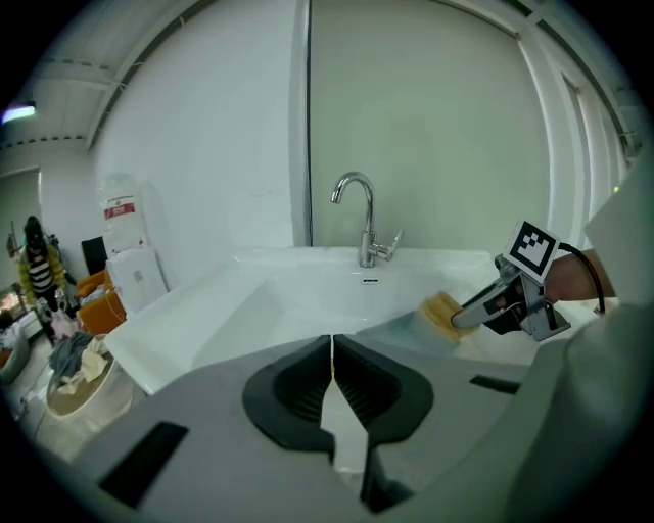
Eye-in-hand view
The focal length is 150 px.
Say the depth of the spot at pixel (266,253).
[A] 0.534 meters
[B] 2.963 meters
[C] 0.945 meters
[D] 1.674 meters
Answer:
[A]
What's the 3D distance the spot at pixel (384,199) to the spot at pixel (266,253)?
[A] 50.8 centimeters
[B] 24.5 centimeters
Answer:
[A]
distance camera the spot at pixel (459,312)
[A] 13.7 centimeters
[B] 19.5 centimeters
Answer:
[B]
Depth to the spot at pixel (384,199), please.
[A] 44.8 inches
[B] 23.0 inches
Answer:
[B]
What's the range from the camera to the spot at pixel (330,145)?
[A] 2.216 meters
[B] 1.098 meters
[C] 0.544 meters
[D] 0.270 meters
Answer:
[C]
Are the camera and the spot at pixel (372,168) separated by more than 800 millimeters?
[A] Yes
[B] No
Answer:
[B]
